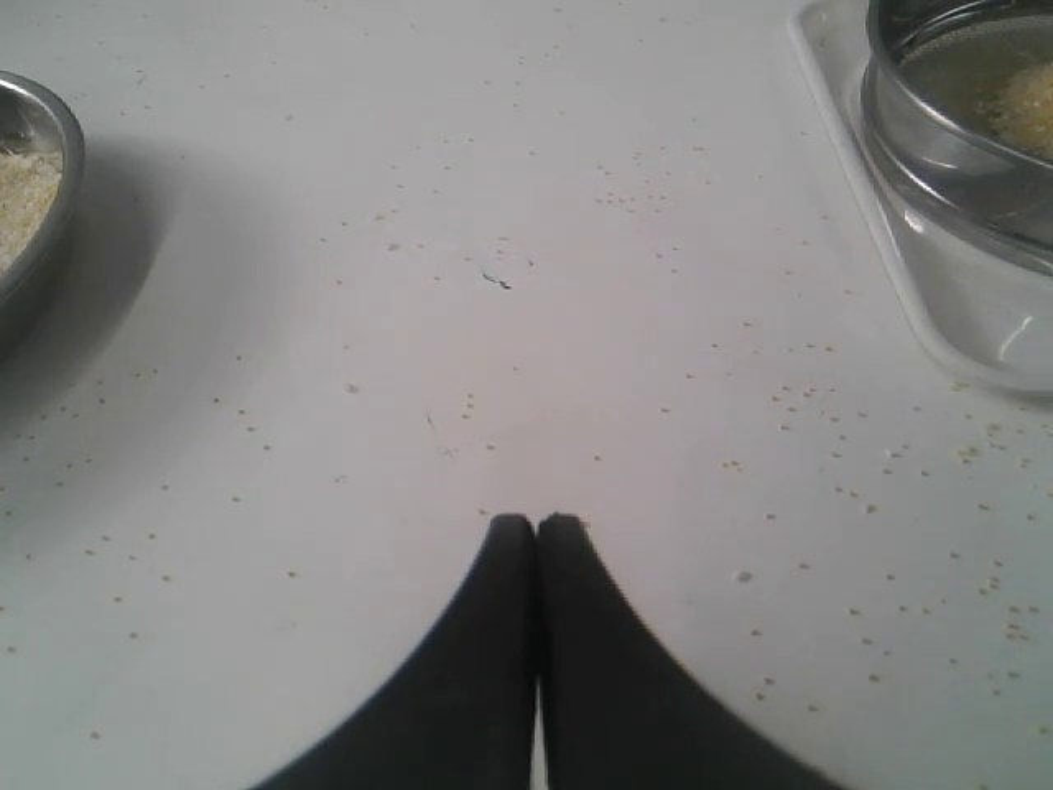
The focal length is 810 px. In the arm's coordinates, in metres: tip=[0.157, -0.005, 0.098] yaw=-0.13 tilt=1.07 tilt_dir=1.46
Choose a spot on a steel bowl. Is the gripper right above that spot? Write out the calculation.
Steel bowl: pixel (38, 122)
Where the gripper would land: (540, 781)
Gap right in the picture ≈ -0.221 m
Gap up in the picture ≈ 0.263 m
Picture right, in the arm's axes = (cos(yaw), sin(yaw)) = (cos(-0.13), sin(-0.13)) = (0.992, -0.130)
Picture up, in the arm's axes = (-sin(yaw), cos(yaw)) = (0.130, 0.992)
Move = gap right × picture right + gap up × picture up = -0.221 × (0.992, -0.130) + 0.263 × (0.130, 0.992) = (-0.185, 0.290) m
Goal = tip + move = (0.157, -0.005) + (-0.185, 0.290) = (-0.028, 0.285) m
Length of the move = √((-0.185)² + 0.290²) = 0.344 m
Lined up (within 0.02 m)? 0.344 ≥ 0.02, so no
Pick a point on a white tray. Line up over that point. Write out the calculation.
White tray: pixel (978, 311)
Where the gripper would land: (540, 781)
Gap right in the picture ≈ 0.160 m
Gap up in the picture ≈ 0.154 m
Picture right, in the arm's axes = (cos(yaw), sin(yaw)) = (cos(-0.13), sin(-0.13)) = (0.992, -0.130)
Picture up, in the arm's axes = (-sin(yaw), cos(yaw)) = (0.130, 0.992)
Move = gap right × picture right + gap up × picture up = 0.160 × (0.992, -0.130) + 0.154 × (0.130, 0.992) = (0.179, 0.132) m
Goal = tip + move = (0.157, -0.005) + (0.179, 0.132) = (0.336, 0.127) m
Length of the move = √(0.179² + 0.132²) = 0.222 m
Lined up to begin with (within 0.02 m)? 0.222 ≥ 0.02, so no
